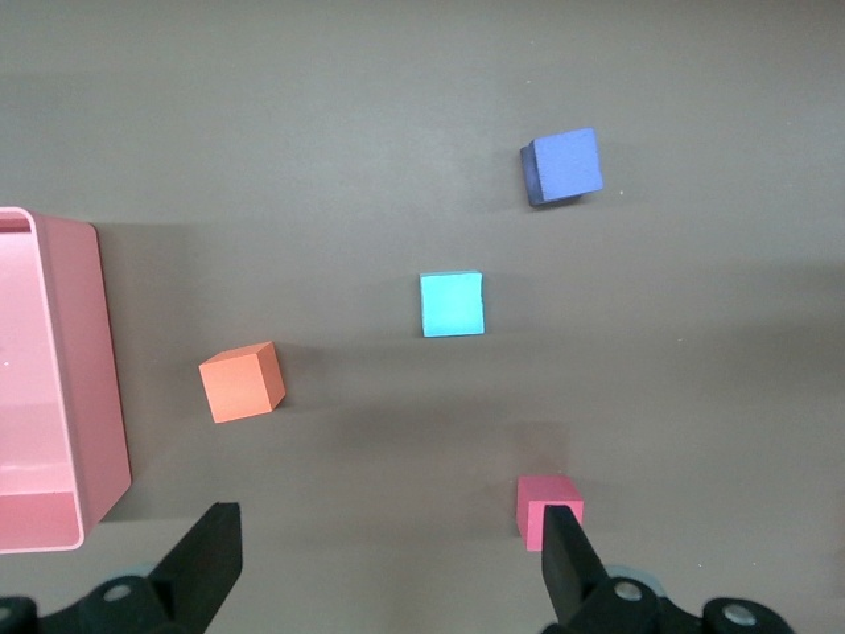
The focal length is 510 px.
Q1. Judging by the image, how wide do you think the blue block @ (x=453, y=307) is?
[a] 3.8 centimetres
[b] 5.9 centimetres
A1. [b]

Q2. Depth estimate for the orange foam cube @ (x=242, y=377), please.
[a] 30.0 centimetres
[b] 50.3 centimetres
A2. [b]

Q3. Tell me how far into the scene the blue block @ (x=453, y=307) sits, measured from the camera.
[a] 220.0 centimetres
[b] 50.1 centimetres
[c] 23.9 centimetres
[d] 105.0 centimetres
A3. [b]

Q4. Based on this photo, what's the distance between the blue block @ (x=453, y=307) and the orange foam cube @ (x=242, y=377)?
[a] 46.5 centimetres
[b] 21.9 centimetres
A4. [b]

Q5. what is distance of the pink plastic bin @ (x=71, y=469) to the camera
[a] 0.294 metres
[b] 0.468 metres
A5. [b]

